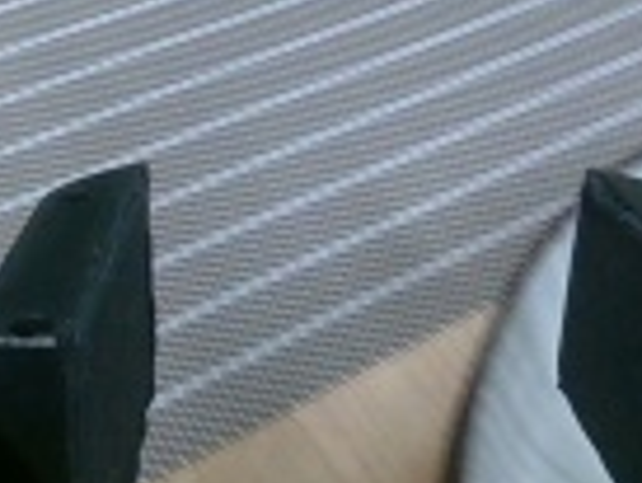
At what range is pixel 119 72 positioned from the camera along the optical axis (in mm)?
222

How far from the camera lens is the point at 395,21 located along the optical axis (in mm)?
245

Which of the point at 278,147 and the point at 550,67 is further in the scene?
the point at 550,67

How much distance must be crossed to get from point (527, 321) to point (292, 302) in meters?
0.054

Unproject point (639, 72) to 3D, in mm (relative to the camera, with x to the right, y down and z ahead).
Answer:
(76, -41, 249)

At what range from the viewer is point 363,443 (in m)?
0.185

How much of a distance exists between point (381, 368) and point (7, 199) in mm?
81

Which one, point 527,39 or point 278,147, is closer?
point 278,147

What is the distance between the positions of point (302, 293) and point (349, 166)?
34 millimetres

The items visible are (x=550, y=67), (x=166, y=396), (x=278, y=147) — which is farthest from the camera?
(x=550, y=67)

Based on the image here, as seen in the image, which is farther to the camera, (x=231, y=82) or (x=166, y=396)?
(x=231, y=82)

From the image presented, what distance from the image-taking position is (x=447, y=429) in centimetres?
19.0

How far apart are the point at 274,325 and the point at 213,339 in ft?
0.040

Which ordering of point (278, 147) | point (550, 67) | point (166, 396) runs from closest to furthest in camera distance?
1. point (166, 396)
2. point (278, 147)
3. point (550, 67)

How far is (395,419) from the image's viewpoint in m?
0.189

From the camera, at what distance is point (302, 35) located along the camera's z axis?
9.36 inches

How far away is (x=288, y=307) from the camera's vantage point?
7.78 inches

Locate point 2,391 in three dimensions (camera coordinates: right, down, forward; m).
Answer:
(-0.022, 0.010, 0.070)

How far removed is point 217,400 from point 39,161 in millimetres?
64

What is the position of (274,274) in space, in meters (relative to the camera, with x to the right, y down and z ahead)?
(-0.010, 0.006, 0.201)

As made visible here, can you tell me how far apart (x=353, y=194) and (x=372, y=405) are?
47 millimetres

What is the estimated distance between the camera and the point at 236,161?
0.703ft

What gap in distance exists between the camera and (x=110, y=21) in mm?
231
